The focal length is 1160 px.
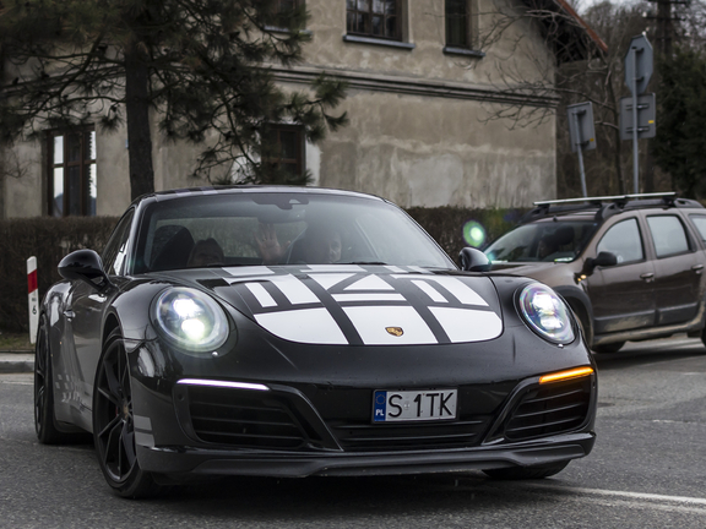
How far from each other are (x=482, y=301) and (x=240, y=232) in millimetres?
1414

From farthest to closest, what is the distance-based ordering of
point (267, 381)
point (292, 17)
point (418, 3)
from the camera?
point (418, 3)
point (292, 17)
point (267, 381)

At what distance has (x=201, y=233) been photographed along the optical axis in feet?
18.8

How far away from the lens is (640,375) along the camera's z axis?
36.3 feet

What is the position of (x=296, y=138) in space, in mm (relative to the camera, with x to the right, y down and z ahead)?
(-1135, -2503, 23140)

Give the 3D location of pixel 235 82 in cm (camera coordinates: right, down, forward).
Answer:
(-157, -244, 1558)

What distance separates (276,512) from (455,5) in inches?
880

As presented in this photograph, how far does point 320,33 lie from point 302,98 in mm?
7664

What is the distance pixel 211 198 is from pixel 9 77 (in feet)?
35.9

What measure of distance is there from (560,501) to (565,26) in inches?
897

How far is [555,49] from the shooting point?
27259 mm

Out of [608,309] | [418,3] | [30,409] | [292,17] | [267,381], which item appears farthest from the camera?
[418,3]

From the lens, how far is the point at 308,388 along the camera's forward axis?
14.3 ft

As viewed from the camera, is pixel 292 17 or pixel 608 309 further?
pixel 292 17

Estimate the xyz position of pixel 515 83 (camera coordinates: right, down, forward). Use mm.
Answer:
(3701, -4120, 26412)

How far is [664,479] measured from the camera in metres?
5.54

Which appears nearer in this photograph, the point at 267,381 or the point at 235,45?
the point at 267,381

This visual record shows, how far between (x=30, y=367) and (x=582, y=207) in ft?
20.8

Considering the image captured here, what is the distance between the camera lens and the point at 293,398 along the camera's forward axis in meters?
4.35

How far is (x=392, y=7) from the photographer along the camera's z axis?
24.7 meters

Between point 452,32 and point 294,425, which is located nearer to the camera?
point 294,425

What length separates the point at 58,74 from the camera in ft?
54.4

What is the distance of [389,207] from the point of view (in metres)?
6.31
